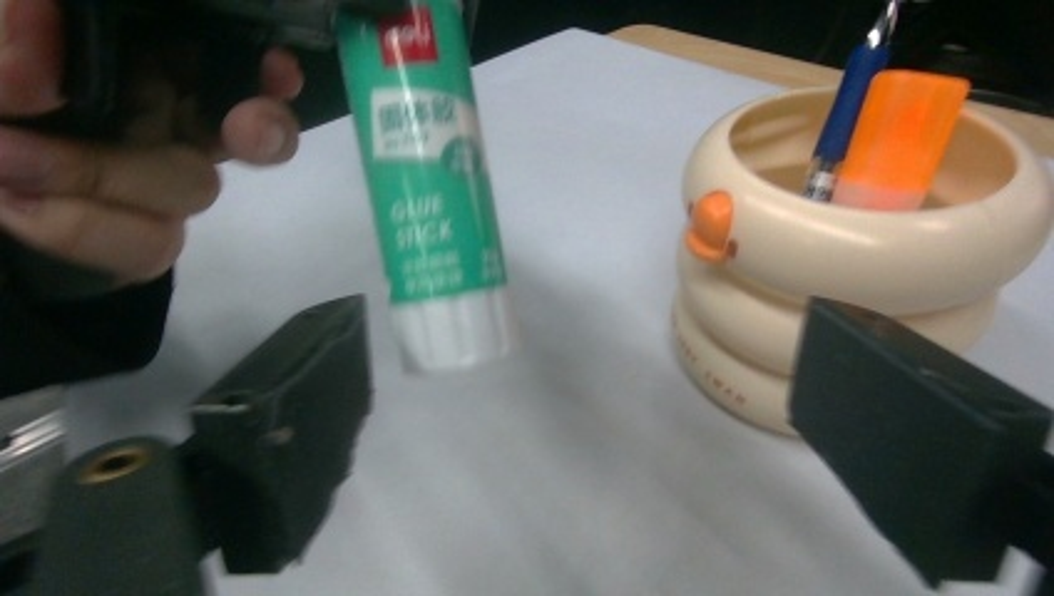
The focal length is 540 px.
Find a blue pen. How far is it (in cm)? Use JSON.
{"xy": [868, 58], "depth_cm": 18.1}
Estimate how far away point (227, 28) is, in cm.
15.8
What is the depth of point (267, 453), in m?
0.063
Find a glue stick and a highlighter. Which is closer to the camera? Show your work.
Glue stick: pixel (403, 50), depth: about 11.1 cm
Highlighter: pixel (913, 105), depth: about 16.8 cm
Compare the depths: 11.1 < 16.8
Closer to the camera: glue stick
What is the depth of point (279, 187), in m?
0.396
